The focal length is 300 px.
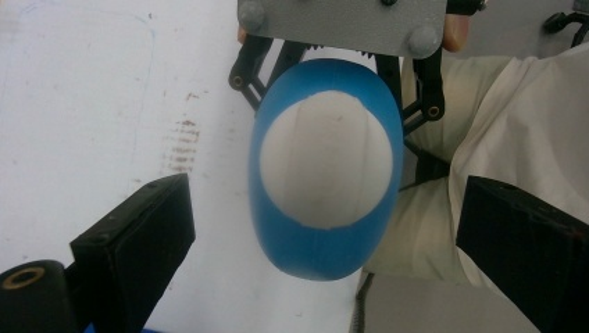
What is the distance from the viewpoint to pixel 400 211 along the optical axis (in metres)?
0.50

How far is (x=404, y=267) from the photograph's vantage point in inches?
19.07

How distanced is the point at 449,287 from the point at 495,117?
713mm

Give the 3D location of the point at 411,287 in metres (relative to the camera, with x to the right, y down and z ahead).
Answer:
(0.376, 0.386, 0.947)

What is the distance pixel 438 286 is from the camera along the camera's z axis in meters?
0.95

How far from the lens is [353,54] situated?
356 mm

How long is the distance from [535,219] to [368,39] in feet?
0.33

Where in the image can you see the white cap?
(325, 160)

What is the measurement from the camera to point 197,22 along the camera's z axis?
366mm

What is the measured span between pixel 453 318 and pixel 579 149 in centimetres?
80.5

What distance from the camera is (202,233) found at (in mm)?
366

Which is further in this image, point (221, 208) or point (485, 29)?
point (485, 29)

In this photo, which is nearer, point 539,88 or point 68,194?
point 68,194

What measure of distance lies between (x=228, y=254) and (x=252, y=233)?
1.53 inches

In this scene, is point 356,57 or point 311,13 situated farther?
point 356,57

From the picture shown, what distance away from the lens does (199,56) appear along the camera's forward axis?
36.6 centimetres

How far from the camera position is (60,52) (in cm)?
37.4

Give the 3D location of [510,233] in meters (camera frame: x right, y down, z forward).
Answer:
(0.055, 0.017, 0.076)
